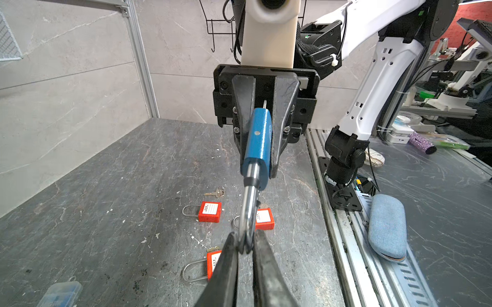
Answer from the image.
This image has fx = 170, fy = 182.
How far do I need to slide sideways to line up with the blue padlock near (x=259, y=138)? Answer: 9 mm to the right
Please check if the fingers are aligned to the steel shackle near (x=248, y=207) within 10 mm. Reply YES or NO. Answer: NO
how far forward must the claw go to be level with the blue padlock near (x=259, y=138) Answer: ~24 mm
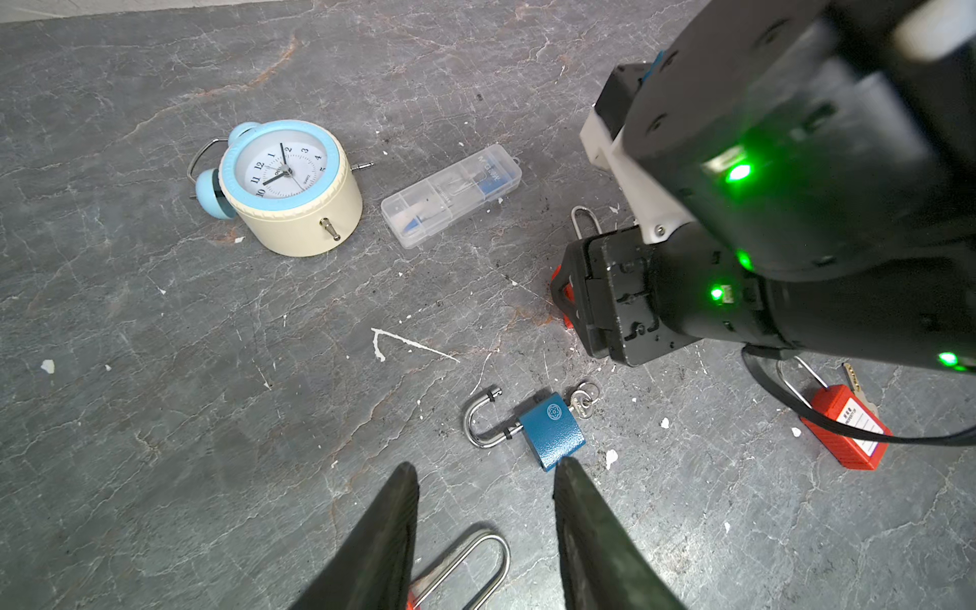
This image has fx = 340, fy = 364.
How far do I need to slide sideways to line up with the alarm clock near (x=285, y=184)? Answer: 135 mm to the left
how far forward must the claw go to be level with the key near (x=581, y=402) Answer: ~130 mm
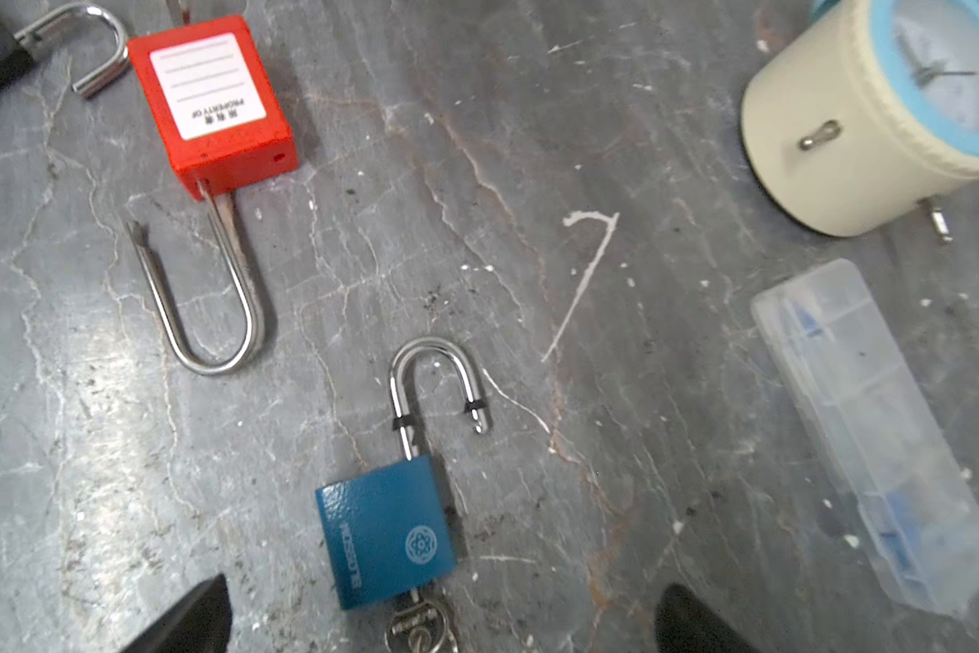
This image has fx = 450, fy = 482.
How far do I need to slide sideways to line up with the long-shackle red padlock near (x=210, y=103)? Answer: 73 mm to the left
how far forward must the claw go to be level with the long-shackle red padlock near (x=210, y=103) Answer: ~103 mm
